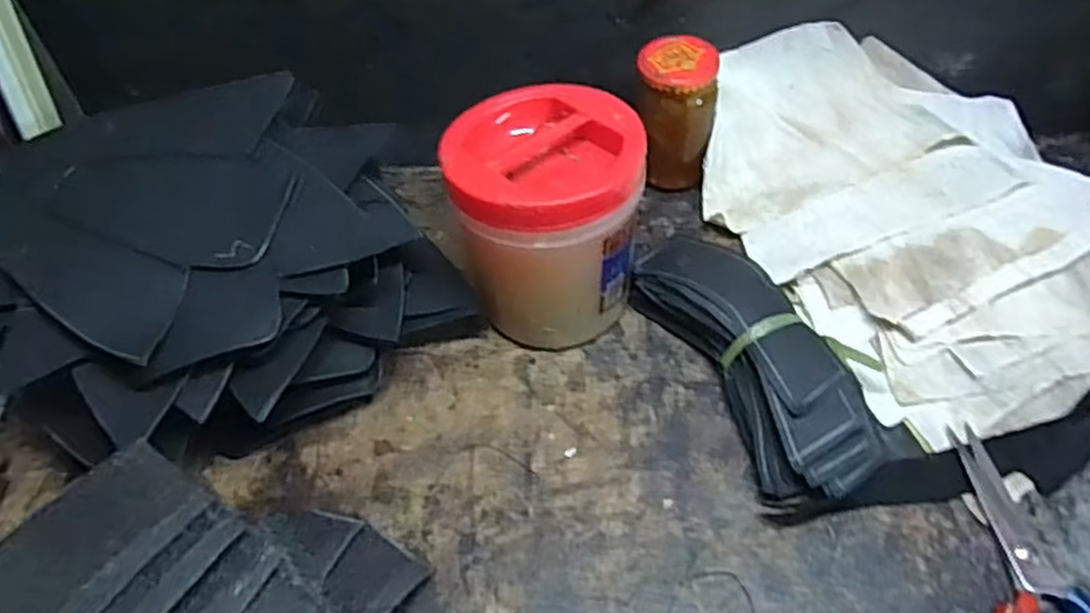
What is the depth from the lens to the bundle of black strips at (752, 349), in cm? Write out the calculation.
Opposite edges: (674, 237), (846, 494)
Real size parallel to the image plane ≈ 19.5 cm
Size in the image = √((846 − 674)² + (494 − 237)²) = 309 px
Focal length ≈ 730 px
Distance = focal length × real size ÷ size in the image = 730 × 19.5 ÷ 309 = 46.1 cm
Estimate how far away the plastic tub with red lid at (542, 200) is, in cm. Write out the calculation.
Opposite edges: (542, 85), (542, 350)
Real size parallel to the image plane ≈ 17.5 cm
Size in the image = 350 − 85 = 265 px
Distance = focal length × real size ÷ size in the image = 730 × 17.5 ÷ 265 = 48.2 cm
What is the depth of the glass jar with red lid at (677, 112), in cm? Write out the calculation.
Opposite edges: (677, 35), (677, 191)
Real size parallel to the image plane ≈ 12.2 cm
Size in the image = 191 − 35 = 156 px
Distance = focal length × real size ÷ size in the image = 730 × 12.2 ÷ 156 = 57.1 cm
